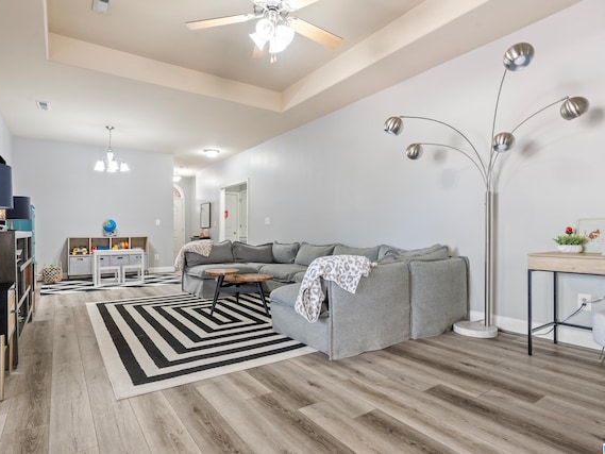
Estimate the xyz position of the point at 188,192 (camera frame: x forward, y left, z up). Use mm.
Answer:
(10921, 3542, 1055)

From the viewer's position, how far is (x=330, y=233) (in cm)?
530

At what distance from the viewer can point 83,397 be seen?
6.48ft

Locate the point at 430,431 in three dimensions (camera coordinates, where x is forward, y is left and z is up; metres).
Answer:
(1.70, -0.60, -0.97)

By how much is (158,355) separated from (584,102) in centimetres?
357

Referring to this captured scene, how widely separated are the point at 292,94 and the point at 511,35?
103 inches

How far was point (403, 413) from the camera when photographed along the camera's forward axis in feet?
6.12

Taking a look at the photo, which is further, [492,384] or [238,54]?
[238,54]

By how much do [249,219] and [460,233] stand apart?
4.71 m

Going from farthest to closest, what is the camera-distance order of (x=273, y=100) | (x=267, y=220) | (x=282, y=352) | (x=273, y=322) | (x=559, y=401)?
(x=267, y=220) → (x=273, y=100) → (x=273, y=322) → (x=282, y=352) → (x=559, y=401)

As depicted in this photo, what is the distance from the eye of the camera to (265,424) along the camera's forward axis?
173 cm

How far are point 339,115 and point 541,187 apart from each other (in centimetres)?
283

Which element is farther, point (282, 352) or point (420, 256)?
point (420, 256)

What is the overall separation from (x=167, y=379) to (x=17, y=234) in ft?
6.88

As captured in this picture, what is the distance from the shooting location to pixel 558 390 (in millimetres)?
2134

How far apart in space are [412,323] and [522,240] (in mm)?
1226

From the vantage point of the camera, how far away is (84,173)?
22.9ft

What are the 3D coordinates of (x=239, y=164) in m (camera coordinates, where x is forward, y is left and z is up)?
(7.85, 1.40, 1.39)

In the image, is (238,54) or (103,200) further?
(103,200)

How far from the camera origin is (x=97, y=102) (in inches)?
182

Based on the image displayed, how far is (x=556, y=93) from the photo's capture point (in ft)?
9.75

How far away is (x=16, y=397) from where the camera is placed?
1.96 meters

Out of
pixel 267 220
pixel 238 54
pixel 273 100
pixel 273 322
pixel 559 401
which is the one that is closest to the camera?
pixel 559 401
